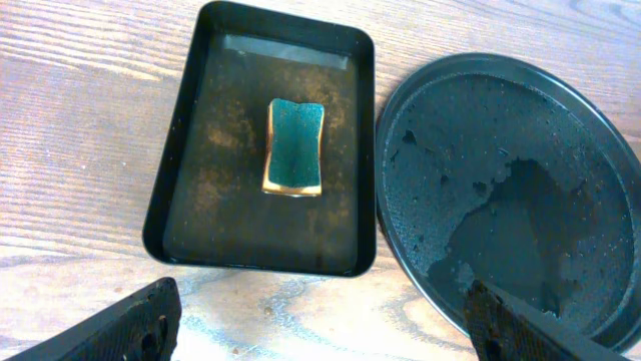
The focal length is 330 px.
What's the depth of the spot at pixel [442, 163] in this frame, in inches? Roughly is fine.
14
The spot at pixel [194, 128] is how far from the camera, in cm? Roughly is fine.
32
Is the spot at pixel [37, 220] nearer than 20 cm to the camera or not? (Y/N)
N
